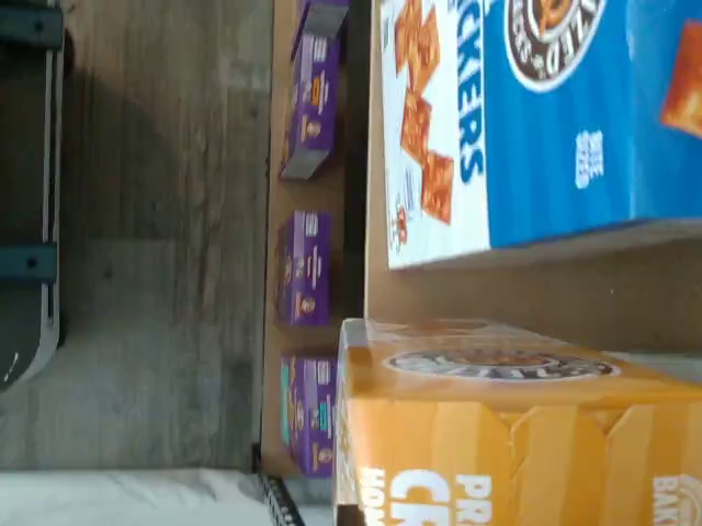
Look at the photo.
Input: What is the distance between the camera and the spot at pixel (211, 201), in cm? Roughly is fine.
Output: 106
Input: Which one is more in the foreground, the spot at pixel (632, 73) or the blue carton at (570, 111)?
Output: spot at pixel (632, 73)
Input: What is the depth value of the spot at pixel (0, 292), in cm? Roughly is fine.
Output: 68
Input: In this photo, does the spot at pixel (270, 442) lie less than 200 cm from the point the shot was taken from? True or false?
Output: True
Input: Which one is farther, camera-wise: the spot at pixel (666, 347) or the spot at pixel (259, 376)?
Output: spot at pixel (259, 376)
Input: So how far is the spot at pixel (632, 73) from the spot at pixel (211, 201), in cm? Roughly is fine.
Output: 95
